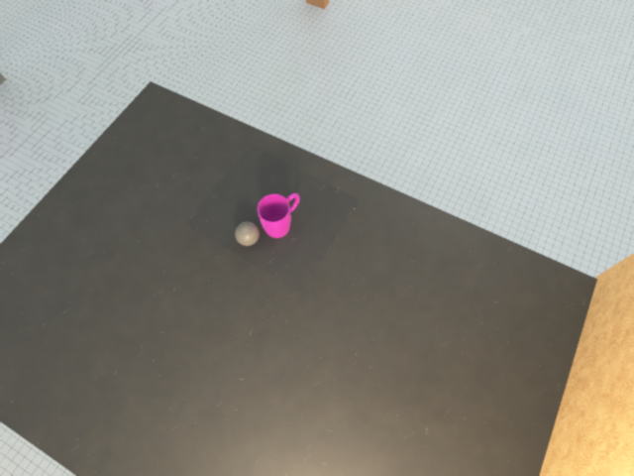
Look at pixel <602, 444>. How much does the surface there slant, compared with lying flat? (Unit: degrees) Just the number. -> 90
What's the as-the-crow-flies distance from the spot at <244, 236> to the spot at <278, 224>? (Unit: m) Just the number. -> 0.088
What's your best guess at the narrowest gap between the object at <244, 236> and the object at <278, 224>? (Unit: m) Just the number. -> 0.012
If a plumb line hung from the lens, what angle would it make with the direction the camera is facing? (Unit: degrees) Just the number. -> 25
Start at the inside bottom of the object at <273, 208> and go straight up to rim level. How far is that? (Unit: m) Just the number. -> 0.088
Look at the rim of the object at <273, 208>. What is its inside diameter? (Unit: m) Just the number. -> 0.070
